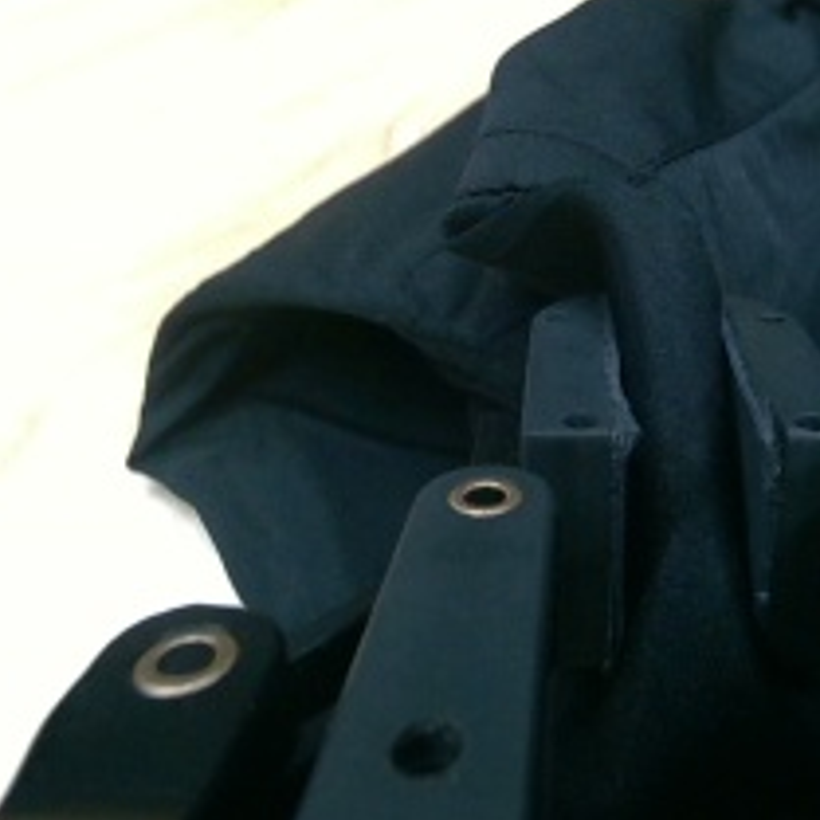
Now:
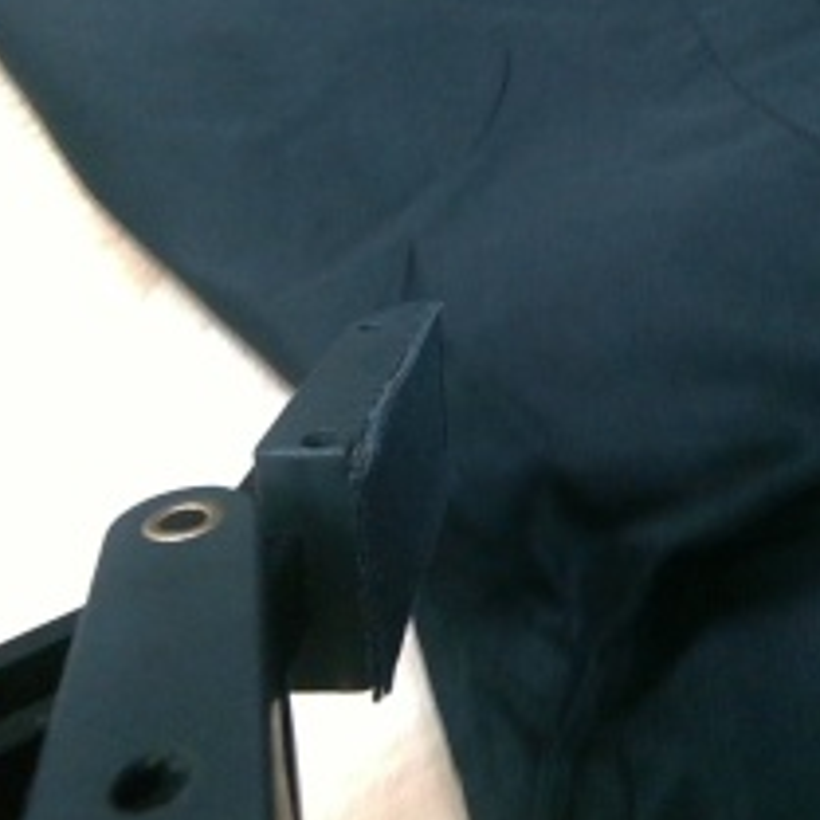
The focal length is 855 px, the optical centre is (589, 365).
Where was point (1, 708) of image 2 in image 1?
on the gripper
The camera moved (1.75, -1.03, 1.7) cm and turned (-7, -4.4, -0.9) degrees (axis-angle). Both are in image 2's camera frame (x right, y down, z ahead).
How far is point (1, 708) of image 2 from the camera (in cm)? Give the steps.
In image 1: it moves with the camera, so can't triangulate
Estimated depth ≈ 6.4 cm
